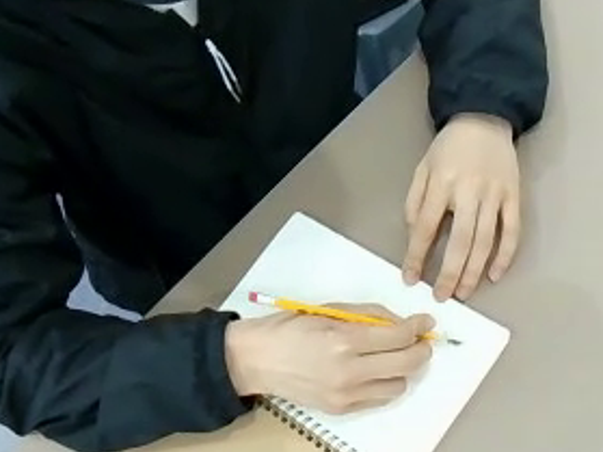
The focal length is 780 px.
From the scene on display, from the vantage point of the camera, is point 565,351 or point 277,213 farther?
point 277,213

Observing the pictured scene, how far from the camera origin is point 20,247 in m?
0.59

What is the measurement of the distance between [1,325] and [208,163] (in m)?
0.23

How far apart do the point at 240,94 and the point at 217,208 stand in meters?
0.12

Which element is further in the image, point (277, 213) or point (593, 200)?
point (277, 213)

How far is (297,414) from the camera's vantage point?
567 mm

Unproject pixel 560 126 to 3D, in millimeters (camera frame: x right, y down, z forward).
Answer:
(218, -86, 634)

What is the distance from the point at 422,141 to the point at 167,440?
1.065 ft

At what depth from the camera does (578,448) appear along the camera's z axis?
50.5cm

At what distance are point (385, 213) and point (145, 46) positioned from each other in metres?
0.23

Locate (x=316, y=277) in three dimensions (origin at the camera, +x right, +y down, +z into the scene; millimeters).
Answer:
(12, 41, 621)

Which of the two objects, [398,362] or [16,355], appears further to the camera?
[16,355]

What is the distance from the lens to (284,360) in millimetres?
531

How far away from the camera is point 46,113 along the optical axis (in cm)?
58.6

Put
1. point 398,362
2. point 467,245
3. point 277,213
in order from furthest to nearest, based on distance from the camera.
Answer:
1. point 277,213
2. point 467,245
3. point 398,362

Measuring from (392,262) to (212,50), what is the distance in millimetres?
222

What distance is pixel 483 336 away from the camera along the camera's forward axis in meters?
0.56

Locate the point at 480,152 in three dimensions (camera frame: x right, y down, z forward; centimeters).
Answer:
(13.8, -5.8, 59.3)

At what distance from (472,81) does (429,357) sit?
22.4 centimetres

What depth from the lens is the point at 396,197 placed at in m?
0.64

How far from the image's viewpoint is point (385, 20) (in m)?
1.43

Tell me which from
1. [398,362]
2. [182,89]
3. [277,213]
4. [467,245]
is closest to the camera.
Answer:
[398,362]

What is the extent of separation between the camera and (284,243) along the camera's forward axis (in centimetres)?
64.5
